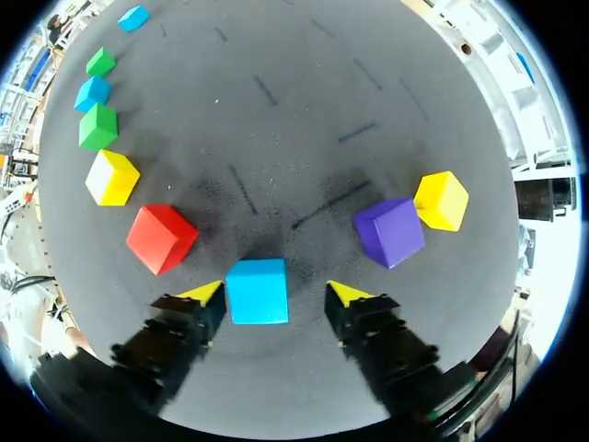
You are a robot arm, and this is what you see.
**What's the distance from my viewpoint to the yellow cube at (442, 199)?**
9 cm

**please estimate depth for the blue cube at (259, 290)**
9 cm

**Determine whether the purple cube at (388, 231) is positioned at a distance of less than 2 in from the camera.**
no

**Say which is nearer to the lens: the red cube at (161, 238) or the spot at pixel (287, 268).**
the red cube at (161, 238)

